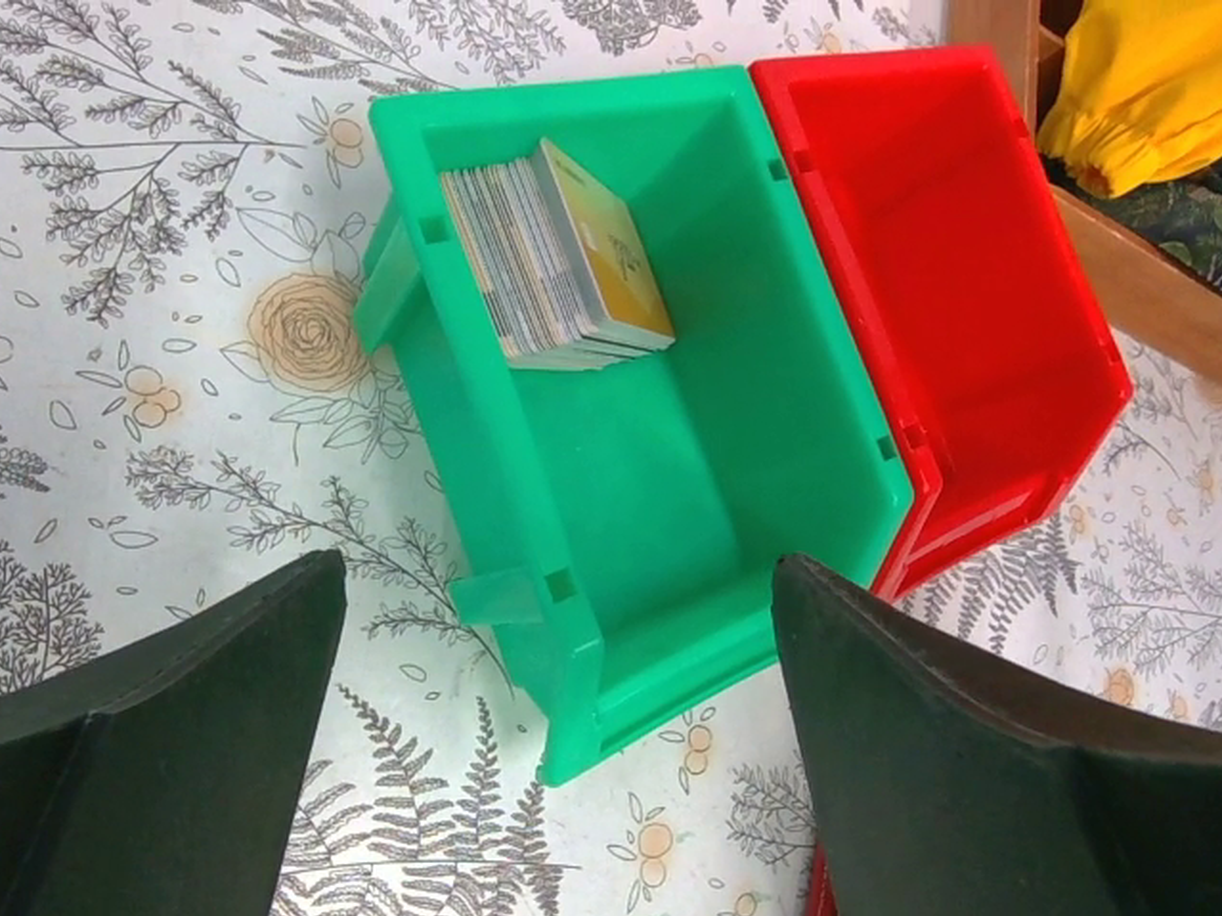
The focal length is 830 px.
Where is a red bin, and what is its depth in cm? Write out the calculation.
Position in the image: (951, 287)
Edge pixels: (899, 52), (1012, 534)
Span in the image = √((1012 − 899)² + (534 − 52)²) = 495 px
Actual span ≈ 18.0 cm
Depth = focal length × actual span ÷ span in the image = 830 × 18.0 ÷ 495 = 30.2 cm
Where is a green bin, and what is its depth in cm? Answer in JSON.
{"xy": [677, 498], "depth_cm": 29.9}
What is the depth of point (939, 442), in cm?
34.9
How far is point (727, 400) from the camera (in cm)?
28.6
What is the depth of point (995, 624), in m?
0.356
